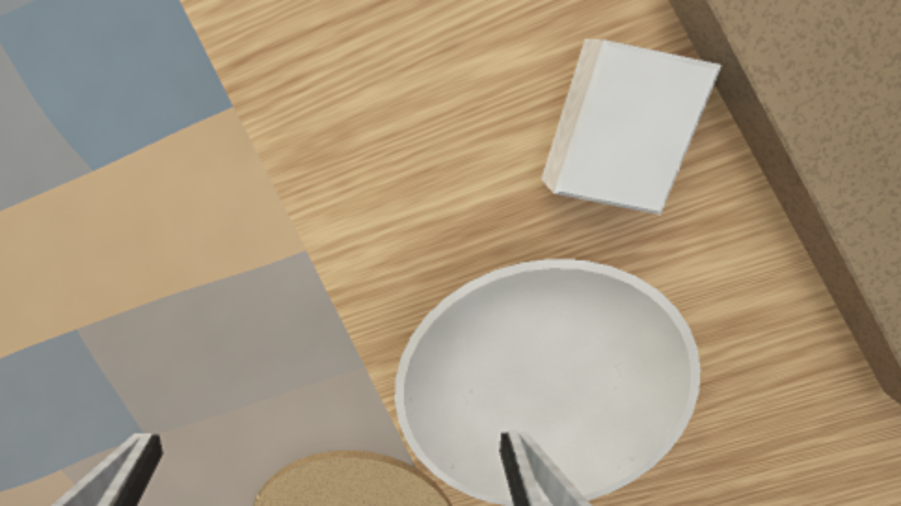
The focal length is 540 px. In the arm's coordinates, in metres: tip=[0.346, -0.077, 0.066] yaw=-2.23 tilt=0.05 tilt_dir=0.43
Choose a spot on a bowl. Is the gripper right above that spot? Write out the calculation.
Bowl: at (548, 376)
Spot straight below the gripper: (366, 251)
Gap right in the image ≈ 0.067 m
Gap up in the image ≈ -0.048 m
Image right, in the arm's axes = (cos(yaw), sin(yaw)) = (cos(-2.23), sin(-2.23)) = (-0.612, -0.790)
Image up, in the arm's axes = (-sin(yaw), cos(yaw)) = (0.790, -0.612)
Move = gap right × image right + gap up × image up = 0.067 × (-0.612, -0.790) + (-0.048) × (0.790, -0.612) = (-0.079, -0.024) m
Goal = tip + move = (0.346, -0.077) + (-0.079, -0.024) = (0.267, -0.101) m
Distance to move = √((-0.079)² + (-0.024)²) = 0.083 m
Lined up (within 0.02 m)? 0.083 ≥ 0.02, so no
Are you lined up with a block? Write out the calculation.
Block: at (626, 125)
Spot straight below the gripper: (366, 251)
Gap right in the image ≈ 0.074 m
Gap up in the image ≈ 0.048 m
Image right, in the arm's axes = (cos(yaw), sin(yaw)) = (cos(-2.23), sin(-2.23)) = (-0.612, -0.790)
Image up, in the arm's axes = (-sin(yaw), cos(yaw)) = (0.790, -0.612)
Move = gap right × image right + gap up × image up = 0.074 × (-0.612, -0.790) + 0.048 × (0.790, -0.612) = (-0.007, -0.088) m
Goal = tip + move = (0.346, -0.077) + (-0.007, -0.088) = (0.339, -0.165) m
Distance to move = √((-0.007)² + (-0.088)²) = 0.088 m
Lined up (within 0.02 m)? 0.088 ≥ 0.02, so no
